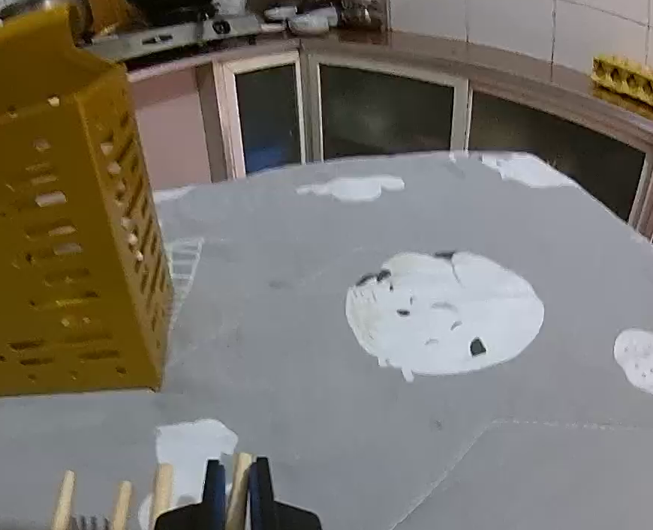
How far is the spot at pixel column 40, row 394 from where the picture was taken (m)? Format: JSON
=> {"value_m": 0.182}
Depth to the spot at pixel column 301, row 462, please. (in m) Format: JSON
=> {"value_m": 0.160}
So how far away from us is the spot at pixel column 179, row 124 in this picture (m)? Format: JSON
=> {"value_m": 1.200}
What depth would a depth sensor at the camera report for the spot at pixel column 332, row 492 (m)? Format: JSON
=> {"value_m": 0.150}
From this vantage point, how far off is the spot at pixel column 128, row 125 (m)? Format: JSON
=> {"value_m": 0.181}
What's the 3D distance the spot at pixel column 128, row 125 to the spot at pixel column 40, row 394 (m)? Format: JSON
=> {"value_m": 0.132}
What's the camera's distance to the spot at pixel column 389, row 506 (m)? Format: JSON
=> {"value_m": 0.146}
